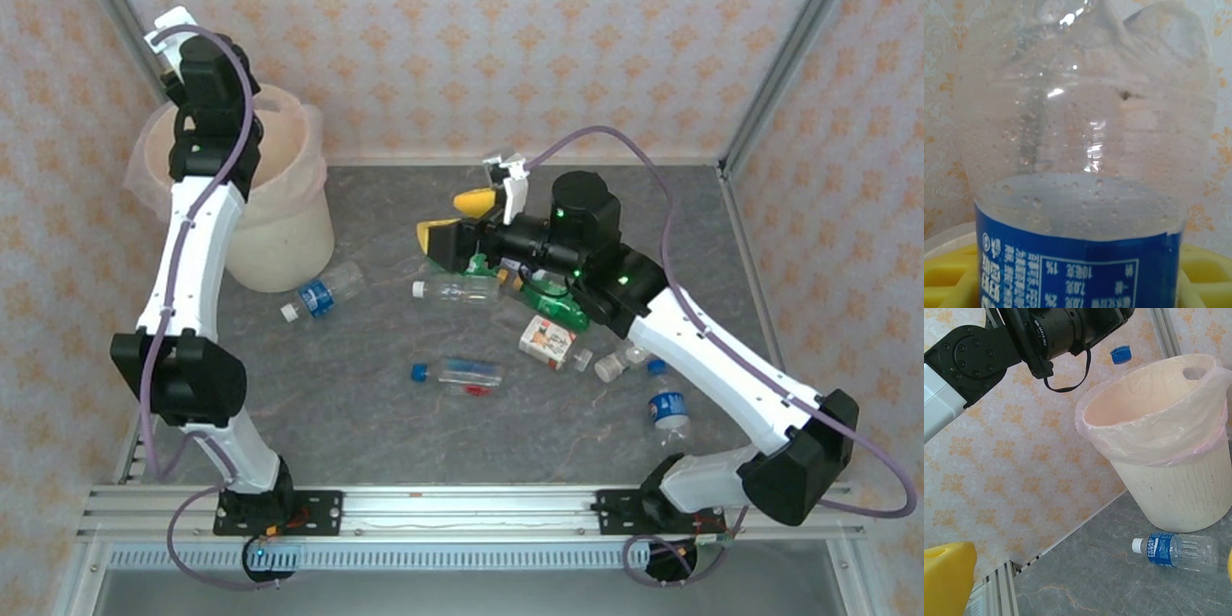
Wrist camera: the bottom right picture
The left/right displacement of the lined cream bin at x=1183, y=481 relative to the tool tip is 14.1 cm right.
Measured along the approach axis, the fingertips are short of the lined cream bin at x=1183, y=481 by 31.2 cm.
